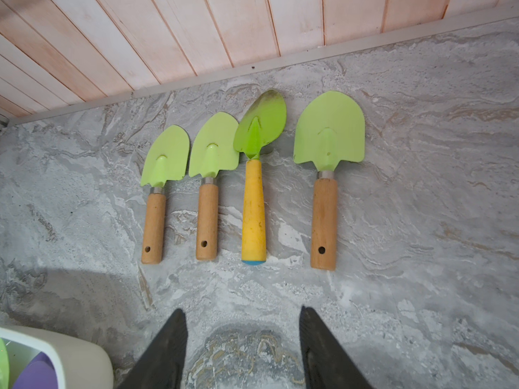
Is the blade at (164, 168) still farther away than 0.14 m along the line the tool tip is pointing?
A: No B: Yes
B

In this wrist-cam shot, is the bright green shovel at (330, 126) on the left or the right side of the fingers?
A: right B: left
A

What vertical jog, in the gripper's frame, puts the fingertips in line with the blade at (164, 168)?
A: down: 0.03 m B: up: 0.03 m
A

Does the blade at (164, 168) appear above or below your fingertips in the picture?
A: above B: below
A

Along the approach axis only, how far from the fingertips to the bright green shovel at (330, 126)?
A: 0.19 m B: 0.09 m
A

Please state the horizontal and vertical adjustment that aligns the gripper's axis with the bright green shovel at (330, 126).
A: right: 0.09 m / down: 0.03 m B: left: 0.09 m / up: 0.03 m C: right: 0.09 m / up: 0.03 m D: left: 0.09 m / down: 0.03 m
C

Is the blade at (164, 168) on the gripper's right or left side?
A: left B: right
A

